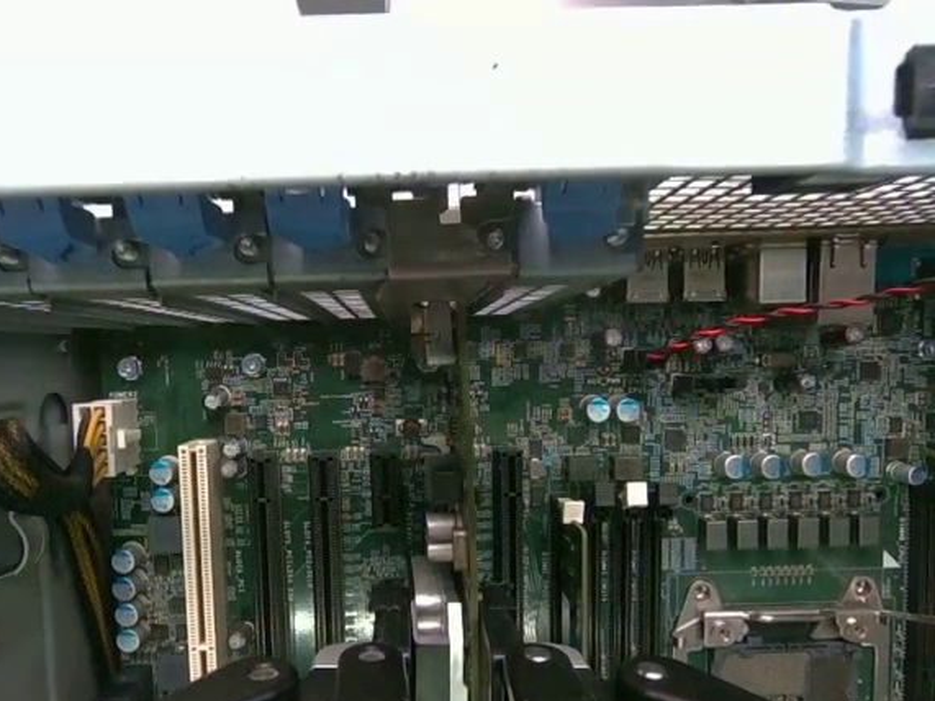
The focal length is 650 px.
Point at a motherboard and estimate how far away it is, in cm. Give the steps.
Position in the image: (696, 503)
Endpoints: (113, 482), (909, 524)
Size in pixels = √((909 − 113)² + (524 − 482)²) = 797 px
Actual size ≈ 27.3 cm
Depth = focal length × actual size / size in pixels = 650 × 27.3 / 797 = 22.3 cm
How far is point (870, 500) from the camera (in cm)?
21.8
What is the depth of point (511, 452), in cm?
20.9
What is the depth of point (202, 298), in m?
0.13
